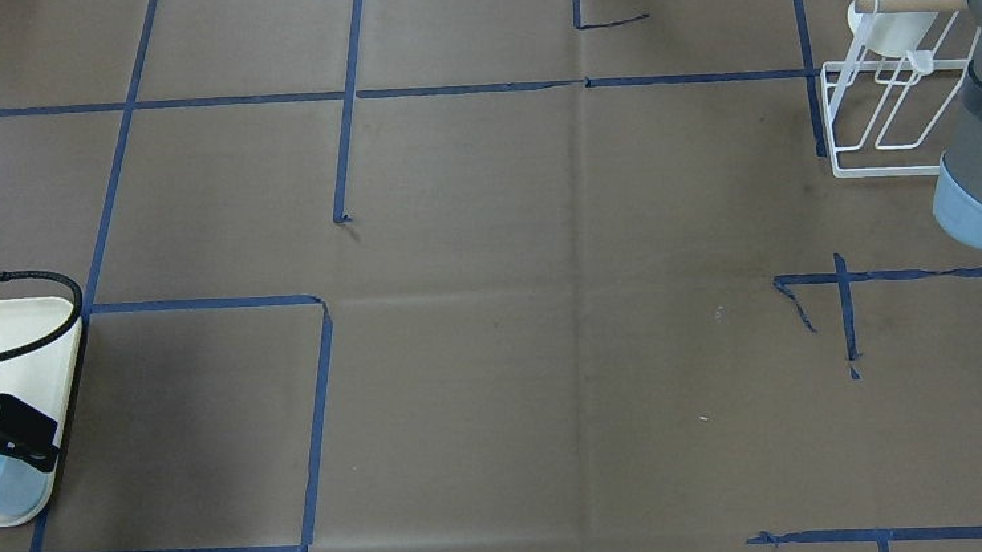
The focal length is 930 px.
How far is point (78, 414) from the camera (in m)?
0.861
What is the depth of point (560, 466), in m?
0.813
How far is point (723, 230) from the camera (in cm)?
90.4
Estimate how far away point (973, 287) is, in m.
0.864
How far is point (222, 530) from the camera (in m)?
0.806
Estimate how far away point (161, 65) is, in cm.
102.8
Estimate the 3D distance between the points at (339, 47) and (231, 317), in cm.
33.4
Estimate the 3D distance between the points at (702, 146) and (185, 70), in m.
0.573
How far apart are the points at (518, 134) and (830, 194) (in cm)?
31.9
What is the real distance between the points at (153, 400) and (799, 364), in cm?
59.8
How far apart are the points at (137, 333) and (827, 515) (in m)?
0.662
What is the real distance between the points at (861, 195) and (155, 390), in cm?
70.2
